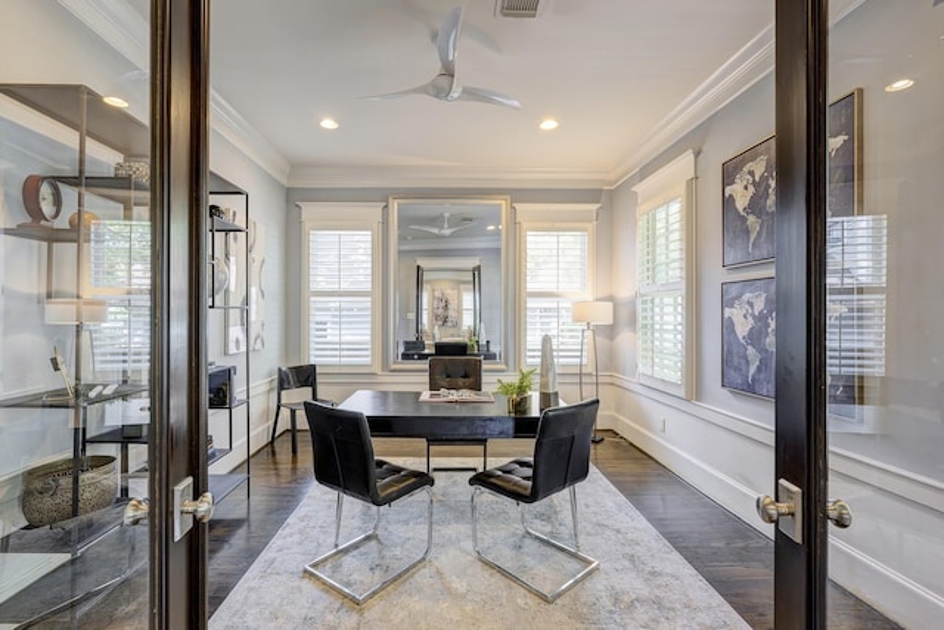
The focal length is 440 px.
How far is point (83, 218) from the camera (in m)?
1.406
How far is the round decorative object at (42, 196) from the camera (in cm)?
149.6
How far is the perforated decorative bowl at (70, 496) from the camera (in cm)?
144.8
